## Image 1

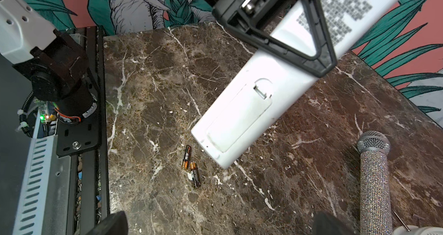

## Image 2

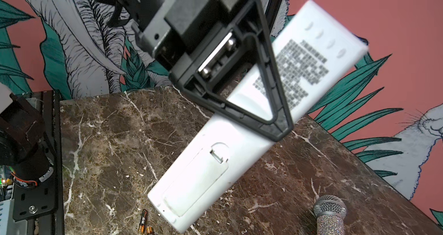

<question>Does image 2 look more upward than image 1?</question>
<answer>Yes.</answer>
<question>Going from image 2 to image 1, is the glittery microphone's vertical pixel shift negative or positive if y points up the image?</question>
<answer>Positive.</answer>
